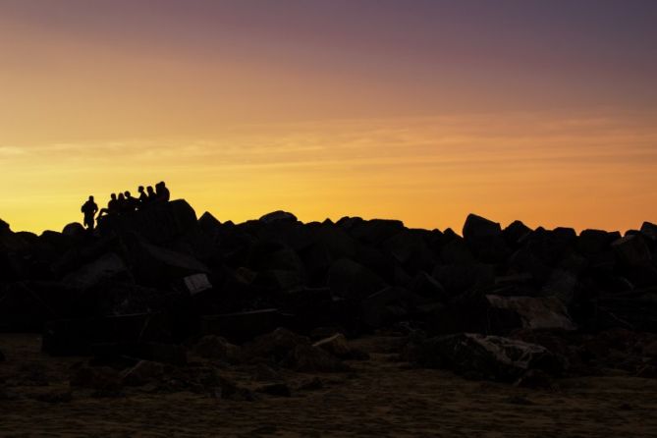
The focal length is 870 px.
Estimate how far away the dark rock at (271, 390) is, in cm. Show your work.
Endpoints: (256, 390), (291, 390)
Actual span ≈ 36.1 cm
Apparent span = 291 − 256 = 35 px
Depth = focal length × actual span ÷ apparent span = 870 × 36.1 ÷ 35 = 897.3 cm
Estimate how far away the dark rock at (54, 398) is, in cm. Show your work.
Endpoints: (35, 398), (72, 396)
Actual span ≈ 35.4 cm
Apparent span = √((72 − 35)² + (398 − 396)²) = 37 px
Depth = focal length × actual span ÷ apparent span = 870 × 35.4 ÷ 37 = 832.4 cm
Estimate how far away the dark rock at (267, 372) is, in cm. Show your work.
Endpoints: (254, 370), (281, 375)
Actual span ≈ 32.6 cm
Apparent span = √((281 − 254)² + (375 − 370)²) = 27 px
Depth = focal length × actual span ÷ apparent span = 870 × 32.6 ÷ 27 = 1050.4 cm
